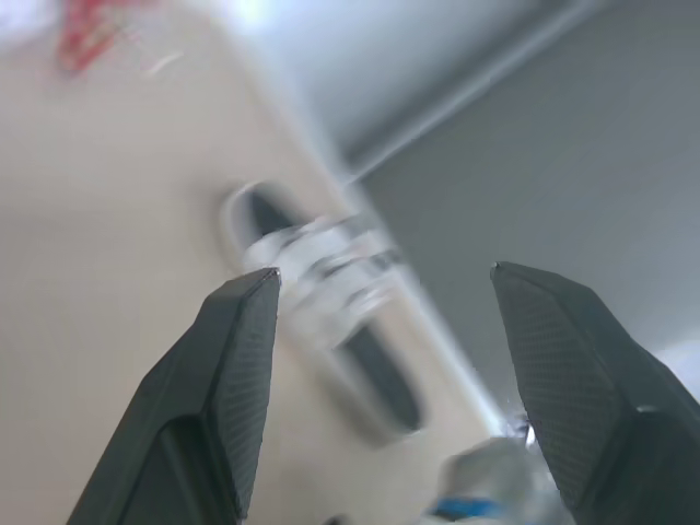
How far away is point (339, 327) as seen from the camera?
34.2 cm

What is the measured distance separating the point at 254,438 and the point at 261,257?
26.6 centimetres

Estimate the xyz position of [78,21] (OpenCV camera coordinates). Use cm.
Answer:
(-22.3, -19.4, 34.7)

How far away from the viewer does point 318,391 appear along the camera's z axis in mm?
345

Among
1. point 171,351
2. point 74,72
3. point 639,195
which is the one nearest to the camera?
point 171,351

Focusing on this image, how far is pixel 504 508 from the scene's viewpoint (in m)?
0.239

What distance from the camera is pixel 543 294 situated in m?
0.079

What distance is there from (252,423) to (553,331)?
0.183ft

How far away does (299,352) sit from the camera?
1.159 ft

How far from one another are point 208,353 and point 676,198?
104.7 cm

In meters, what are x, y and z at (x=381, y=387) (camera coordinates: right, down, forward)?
(0.027, 0.116, 0.393)

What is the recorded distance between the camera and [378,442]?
371 mm

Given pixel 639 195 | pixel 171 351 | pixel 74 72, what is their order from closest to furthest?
pixel 171 351 → pixel 74 72 → pixel 639 195

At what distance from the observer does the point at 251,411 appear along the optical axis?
0.249 feet

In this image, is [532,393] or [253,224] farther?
[253,224]

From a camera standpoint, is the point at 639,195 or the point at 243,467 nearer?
the point at 243,467

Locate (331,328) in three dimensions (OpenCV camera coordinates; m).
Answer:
(-0.016, 0.054, 0.343)

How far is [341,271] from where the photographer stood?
13.94 inches

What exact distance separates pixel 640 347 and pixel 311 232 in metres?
0.354

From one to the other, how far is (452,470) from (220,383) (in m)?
0.263

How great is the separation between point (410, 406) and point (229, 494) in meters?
0.379

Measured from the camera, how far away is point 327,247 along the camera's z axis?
37.4 cm

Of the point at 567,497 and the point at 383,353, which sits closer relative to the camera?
the point at 567,497
